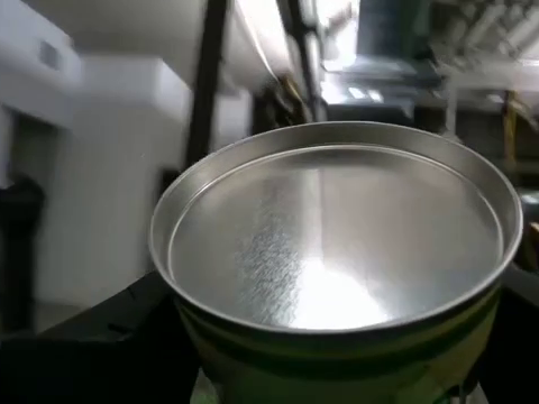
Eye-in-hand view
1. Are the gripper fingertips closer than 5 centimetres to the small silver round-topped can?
yes
